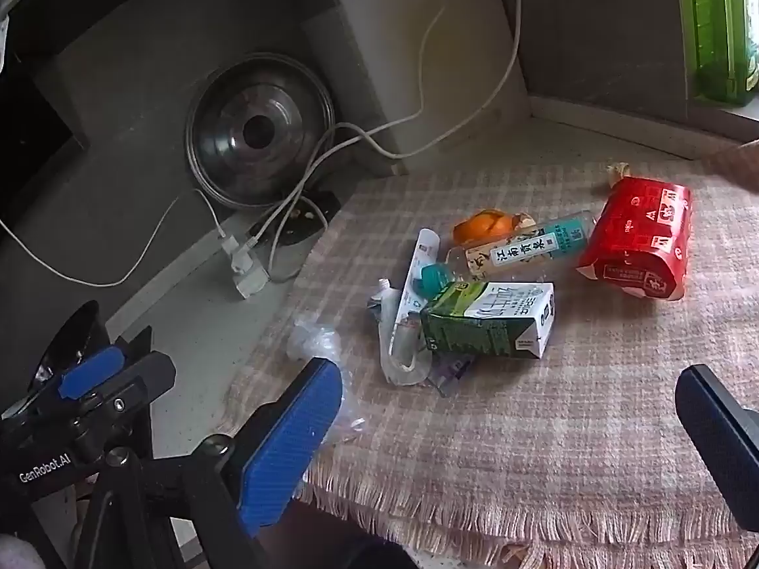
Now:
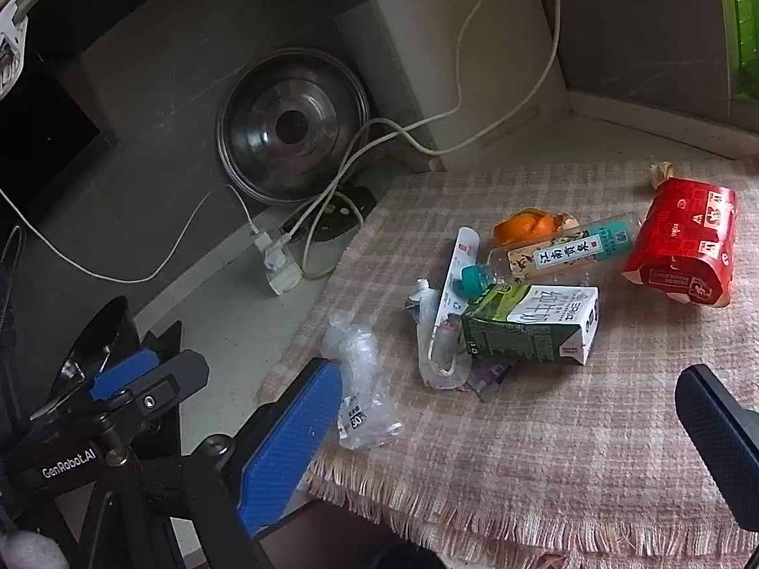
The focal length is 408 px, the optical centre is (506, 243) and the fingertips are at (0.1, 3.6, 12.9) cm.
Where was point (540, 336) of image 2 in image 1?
[497, 330]
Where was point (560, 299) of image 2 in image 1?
[516, 295]
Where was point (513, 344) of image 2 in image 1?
[470, 339]
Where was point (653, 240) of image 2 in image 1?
[607, 236]
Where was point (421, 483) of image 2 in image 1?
[385, 477]
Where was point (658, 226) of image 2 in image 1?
[611, 223]
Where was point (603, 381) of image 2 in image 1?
[559, 374]
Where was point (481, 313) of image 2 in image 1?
[439, 309]
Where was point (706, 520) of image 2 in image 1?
[667, 507]
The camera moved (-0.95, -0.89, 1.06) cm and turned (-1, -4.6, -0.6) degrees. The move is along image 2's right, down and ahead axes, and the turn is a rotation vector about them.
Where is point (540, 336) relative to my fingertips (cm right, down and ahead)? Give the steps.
Same point in image 1: (497, 330)
Lens distortion: too large to triangulate
Estimated depth ≈ 31.5 cm
Right of the camera = (x - centre x) × depth / focal length = (540 - 506) × 31.5 / 408 = 2.6 cm
Down from the camera = (y - centre y) × depth / focal length = (336 - 243) × 31.5 / 408 = 7.2 cm
From the fingertips = (right, down, depth) - fingertips = (2.6, 7.2, 31.5) - (0.1, 3.6, 12.9) = (2.5, 3.6, 18.6) cm
Between the fingers? no
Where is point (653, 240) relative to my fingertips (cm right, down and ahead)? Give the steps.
Same point in image 1: (607, 236)
Lens distortion: too large to triangulate
Estimated depth ≈ 33.8 cm
Right of the camera ≈ 12.8 cm
Down from the camera ≈ -0.3 cm
From the fingertips = (right, down, depth) - fingertips = (12.8, -0.3, 33.8) - (0.1, 3.6, 12.9) = (12.7, -3.9, 20.9) cm
Between the fingers? no
